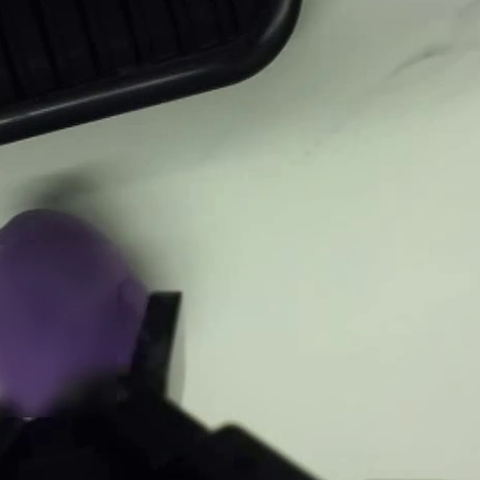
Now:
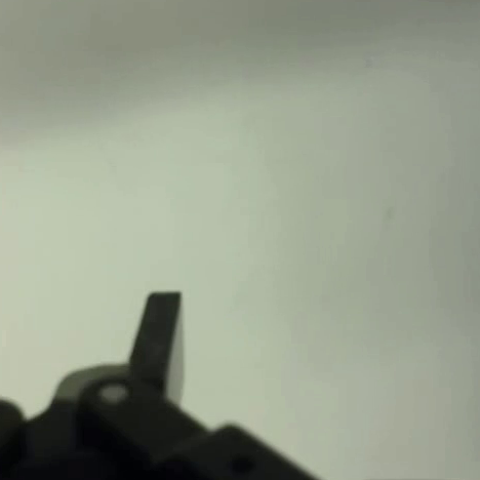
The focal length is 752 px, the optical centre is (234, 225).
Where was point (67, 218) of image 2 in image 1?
[477, 309]
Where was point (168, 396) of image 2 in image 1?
on the gripper
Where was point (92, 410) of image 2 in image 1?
on the gripper
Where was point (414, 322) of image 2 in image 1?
out of view
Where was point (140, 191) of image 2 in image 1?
out of view
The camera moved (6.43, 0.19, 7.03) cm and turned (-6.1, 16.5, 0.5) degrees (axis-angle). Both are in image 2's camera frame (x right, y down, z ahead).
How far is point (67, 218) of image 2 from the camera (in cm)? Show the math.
In image 1: (477, 309)
Lens distortion: small
Corrected for the turn = (477, 309) rotated by (6.1, -16.5, -0.5) degrees = (252, 225)
Parallax in x = 252 - 67 = 185 px
Pixels from centre = 252 - 234 = 18 px
Depth = (focal length * move right - pixels from centre * move ahead) / parallax = (752 * 6.43 - 18 * 7.03) / 185 = (4835.36 - 126.54) / 185 = 4708.82 / 185 = 25.5 cm
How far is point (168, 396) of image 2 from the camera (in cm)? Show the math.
In image 1: it moves with the camera, so can't triangulate
Depth by eye ~ 13.1 cm
